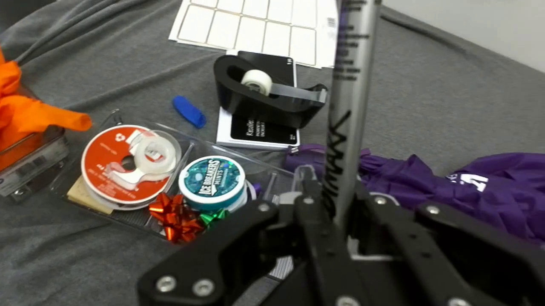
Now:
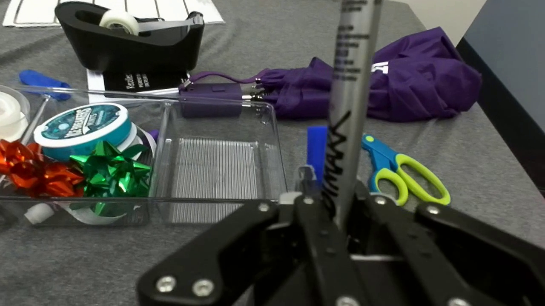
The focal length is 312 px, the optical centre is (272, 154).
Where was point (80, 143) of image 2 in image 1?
[208, 202]
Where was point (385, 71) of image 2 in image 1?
[480, 188]
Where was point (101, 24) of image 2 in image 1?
[242, 82]
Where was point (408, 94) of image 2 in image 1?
[495, 219]
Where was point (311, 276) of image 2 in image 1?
on the gripper
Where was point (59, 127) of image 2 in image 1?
[196, 177]
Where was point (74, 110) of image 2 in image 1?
[207, 159]
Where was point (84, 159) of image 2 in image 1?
[209, 219]
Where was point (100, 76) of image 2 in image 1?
[230, 116]
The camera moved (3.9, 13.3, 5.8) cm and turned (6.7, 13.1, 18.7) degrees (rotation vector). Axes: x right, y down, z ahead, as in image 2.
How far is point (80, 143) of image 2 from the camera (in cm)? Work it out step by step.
In image 1: (208, 202)
Lens distortion: small
Corrected for the turn = (208, 202) rotated by (-6.7, -13.1, -18.7) degrees = (154, 277)
Shift in y = 277 - 143 = 134 px
Pixels from centre = 277 - 154 = 123 px
Depth = (focal length * move down - pixels from centre * move ahead) / shift = (312 * 13.3 - 123 * 5.8) / 134 = (4149.6 - 713.4) / 134 = 3436.2 / 134 = 25.6 cm
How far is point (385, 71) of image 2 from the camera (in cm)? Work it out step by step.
In image 1: (480, 188)
Lens distortion: small
Corrected for the turn = (480, 188) rotated by (-6.7, -13.1, -18.7) degrees = (397, 168)
Shift in y = 168 - 71 = 97 px
Pixels from centre = 168 - 154 = 14 px
Depth = (focal length * move down - pixels from centre * move ahead) / shift = (312 * 13.3 - 14 * 5.8) / 97 = (4149.6 - 81.2) / 97 = 4068.4 / 97 = 41.9 cm
